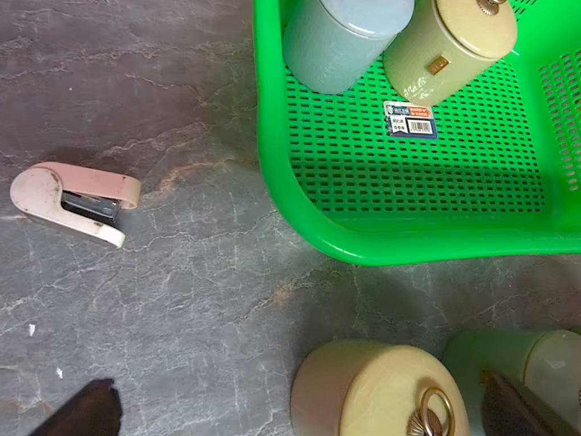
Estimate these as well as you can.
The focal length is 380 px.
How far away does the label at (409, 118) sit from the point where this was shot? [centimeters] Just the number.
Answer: 36.5
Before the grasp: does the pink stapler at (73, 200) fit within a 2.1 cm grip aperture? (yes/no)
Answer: no
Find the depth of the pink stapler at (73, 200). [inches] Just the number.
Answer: 9.2
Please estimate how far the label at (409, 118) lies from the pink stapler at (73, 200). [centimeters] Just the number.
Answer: 28.3
